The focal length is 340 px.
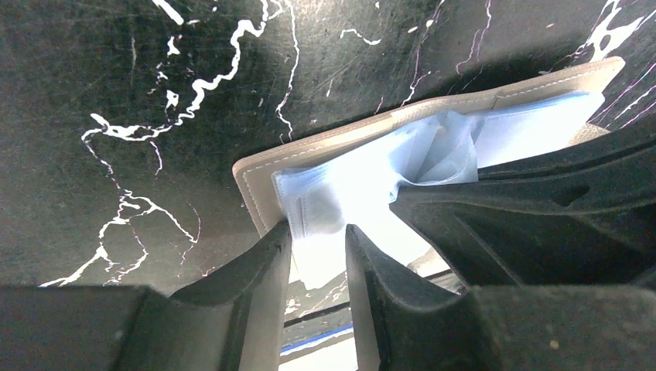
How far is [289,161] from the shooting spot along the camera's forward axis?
11.6 centimetres

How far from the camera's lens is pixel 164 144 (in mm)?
94

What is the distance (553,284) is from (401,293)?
0.226 ft

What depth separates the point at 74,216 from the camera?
0.10 meters

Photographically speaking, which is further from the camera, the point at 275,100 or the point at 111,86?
the point at 275,100

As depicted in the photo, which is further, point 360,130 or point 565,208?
point 360,130

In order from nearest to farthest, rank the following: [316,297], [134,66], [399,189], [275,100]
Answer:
[134,66] → [275,100] → [399,189] → [316,297]

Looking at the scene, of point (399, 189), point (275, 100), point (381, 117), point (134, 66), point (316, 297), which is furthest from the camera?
point (316, 297)

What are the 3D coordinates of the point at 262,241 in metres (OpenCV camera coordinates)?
(-0.021, 0.018, 0.117)

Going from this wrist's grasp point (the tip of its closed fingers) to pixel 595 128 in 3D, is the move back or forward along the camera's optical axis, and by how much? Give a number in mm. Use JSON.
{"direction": "forward", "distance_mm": 34}

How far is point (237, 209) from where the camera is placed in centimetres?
13.0

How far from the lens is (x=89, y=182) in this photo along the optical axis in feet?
0.31

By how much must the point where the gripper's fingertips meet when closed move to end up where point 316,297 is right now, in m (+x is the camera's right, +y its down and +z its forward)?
(-0.002, 0.065, 0.103)

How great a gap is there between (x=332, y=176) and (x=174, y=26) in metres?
0.07

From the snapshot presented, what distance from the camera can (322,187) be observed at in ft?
0.42

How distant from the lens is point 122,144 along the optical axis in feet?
0.29

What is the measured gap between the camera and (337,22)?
0.280ft

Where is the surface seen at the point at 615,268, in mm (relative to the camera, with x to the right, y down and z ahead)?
(81, 22, 91)

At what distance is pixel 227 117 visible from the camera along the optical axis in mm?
95

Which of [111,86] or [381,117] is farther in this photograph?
[381,117]

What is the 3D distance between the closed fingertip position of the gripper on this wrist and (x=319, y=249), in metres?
0.02

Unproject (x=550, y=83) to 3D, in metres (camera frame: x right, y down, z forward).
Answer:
(0.091, -0.042, 0.131)

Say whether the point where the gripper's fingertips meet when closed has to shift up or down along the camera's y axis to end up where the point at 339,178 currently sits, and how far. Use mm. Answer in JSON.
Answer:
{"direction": "up", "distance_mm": 22}

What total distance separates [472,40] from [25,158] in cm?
13.1

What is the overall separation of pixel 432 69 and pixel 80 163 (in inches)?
4.31

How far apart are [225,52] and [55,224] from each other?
75 millimetres
